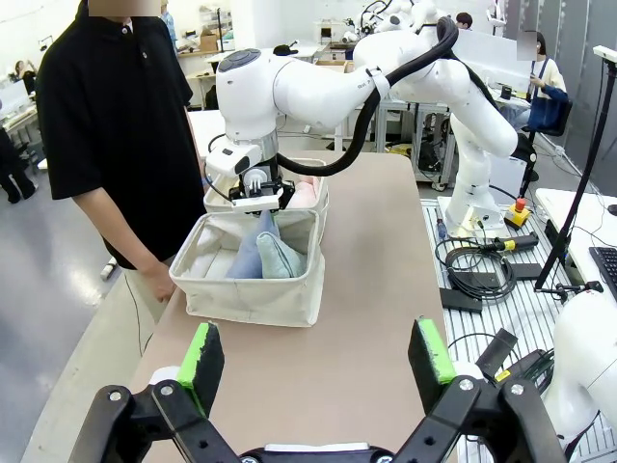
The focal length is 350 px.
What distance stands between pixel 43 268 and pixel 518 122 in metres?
3.977

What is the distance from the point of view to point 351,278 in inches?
30.73

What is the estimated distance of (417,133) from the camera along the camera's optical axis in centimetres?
251.5

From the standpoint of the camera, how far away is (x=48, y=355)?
154.6 centimetres

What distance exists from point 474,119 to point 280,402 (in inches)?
30.46

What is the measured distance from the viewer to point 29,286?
1.969m

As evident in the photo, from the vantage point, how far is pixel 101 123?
0.619 m

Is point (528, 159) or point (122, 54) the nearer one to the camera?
point (122, 54)

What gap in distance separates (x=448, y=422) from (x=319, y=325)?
613 millimetres

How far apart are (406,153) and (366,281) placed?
2414mm

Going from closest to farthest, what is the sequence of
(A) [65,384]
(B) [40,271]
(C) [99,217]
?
(C) [99,217]
(A) [65,384]
(B) [40,271]

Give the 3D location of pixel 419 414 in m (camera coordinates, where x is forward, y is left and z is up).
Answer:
(0.521, -0.193, -0.304)

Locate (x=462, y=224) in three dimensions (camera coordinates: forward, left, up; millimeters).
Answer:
(1103, -527, 39)

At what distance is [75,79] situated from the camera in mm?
540

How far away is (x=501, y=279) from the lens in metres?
0.927

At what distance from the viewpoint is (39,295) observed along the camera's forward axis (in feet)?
6.249

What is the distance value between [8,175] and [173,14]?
9.510 ft

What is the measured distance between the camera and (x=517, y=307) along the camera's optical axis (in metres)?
0.849

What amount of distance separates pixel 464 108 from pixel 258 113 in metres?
0.520

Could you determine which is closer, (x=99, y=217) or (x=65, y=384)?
(x=99, y=217)

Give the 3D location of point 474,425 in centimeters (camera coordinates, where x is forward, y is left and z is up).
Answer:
(9.3, -5.5, -6.2)

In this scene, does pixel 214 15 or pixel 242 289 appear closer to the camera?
pixel 242 289

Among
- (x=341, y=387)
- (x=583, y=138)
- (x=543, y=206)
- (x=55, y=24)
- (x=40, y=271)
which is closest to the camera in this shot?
(x=341, y=387)
